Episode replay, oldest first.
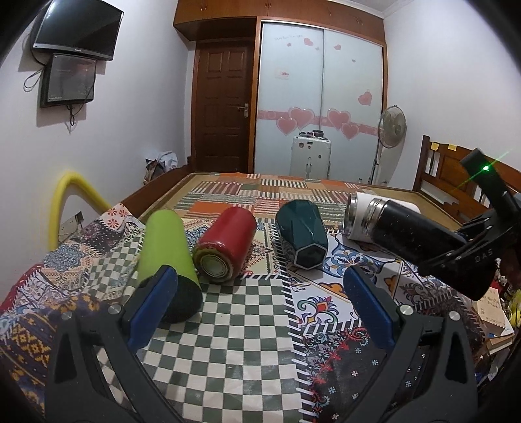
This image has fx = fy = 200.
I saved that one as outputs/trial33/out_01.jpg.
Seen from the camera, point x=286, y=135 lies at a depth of 7 feet.
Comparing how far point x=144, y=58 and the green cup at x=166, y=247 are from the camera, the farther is point x=144, y=58.
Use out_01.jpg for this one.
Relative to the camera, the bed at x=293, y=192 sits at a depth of 4 feet.
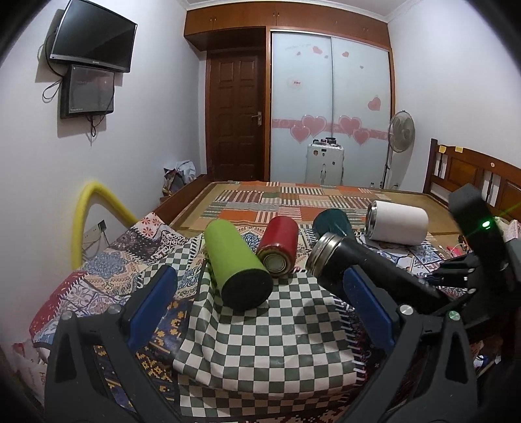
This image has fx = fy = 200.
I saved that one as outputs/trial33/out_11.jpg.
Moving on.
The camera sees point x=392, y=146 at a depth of 5 feet.
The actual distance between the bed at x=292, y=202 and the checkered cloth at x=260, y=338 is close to 3 feet.
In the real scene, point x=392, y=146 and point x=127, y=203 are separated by 8 feet, point to point.
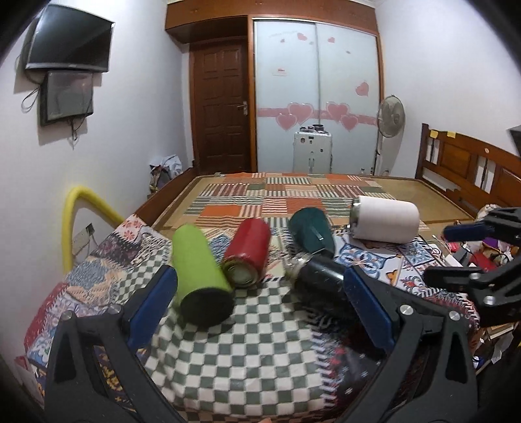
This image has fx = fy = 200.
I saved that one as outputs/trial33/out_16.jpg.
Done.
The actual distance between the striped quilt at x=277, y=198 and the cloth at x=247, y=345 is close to 3 feet.
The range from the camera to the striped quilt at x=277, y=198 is 3 feet.
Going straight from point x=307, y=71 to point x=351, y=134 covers 3 feet.
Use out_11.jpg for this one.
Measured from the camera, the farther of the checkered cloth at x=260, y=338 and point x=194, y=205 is point x=194, y=205.
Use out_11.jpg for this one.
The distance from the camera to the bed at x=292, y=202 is 4 feet.
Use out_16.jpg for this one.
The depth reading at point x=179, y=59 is 7 feet.
